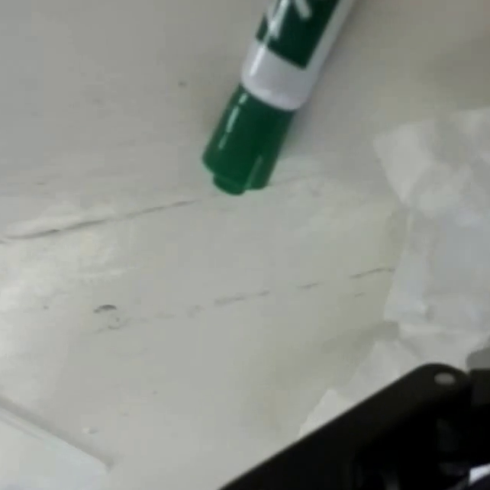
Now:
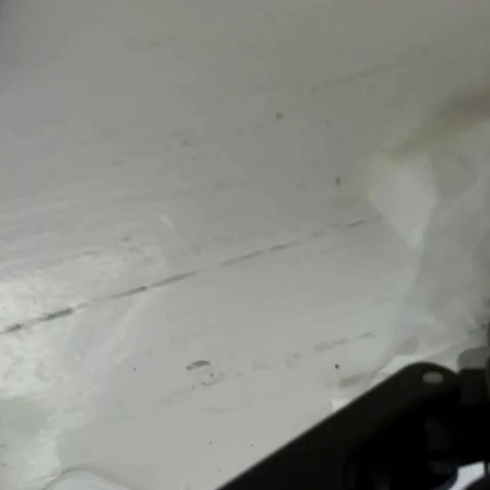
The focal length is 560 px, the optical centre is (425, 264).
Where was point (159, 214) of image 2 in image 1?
[71, 164]
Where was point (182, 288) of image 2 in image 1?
[91, 234]
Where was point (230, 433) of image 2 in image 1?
[136, 378]
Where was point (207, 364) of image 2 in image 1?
[113, 308]
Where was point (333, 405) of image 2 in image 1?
[234, 359]
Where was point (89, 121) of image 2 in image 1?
[9, 74]
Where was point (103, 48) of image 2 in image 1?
[23, 10]
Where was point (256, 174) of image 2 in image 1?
[161, 135]
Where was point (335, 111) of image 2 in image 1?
[233, 84]
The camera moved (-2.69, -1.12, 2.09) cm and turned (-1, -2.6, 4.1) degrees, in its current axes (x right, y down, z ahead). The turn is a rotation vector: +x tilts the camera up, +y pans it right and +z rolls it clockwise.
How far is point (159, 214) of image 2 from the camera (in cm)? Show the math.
In image 1: (71, 164)
Lens distortion: small
Corrected for the turn = (71, 164) rotated by (1, 2.6, -4.1) degrees = (98, 181)
Shift in x = 98 - 159 = -61 px
Pixels from centre = 98 - 425 = -327 px
Depth = (focal length * move right - pixels from centre * move ahead) / shift = (560 * (-2.69) - (-327) * 2.09) / (-61) = (-1506.4 - (-683.43)) / (-61) = -822.97 / (-61) = 13.5 cm
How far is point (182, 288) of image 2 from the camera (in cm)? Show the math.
In image 1: (91, 234)
Lens distortion: small
Corrected for the turn = (91, 234) rotated by (1, 2.6, -4.1) degrees = (123, 248)
Shift in x = 123 - 182 = -59 px
Pixels from centre = 123 - 425 = -302 px
Depth = (focal length * move right - pixels from centre * move ahead) / shift = (560 * (-2.69) - (-302) * 2.09) / (-59) = (-1506.4 - (-631.18)) / (-59) = -875.22 / (-59) = 14.8 cm
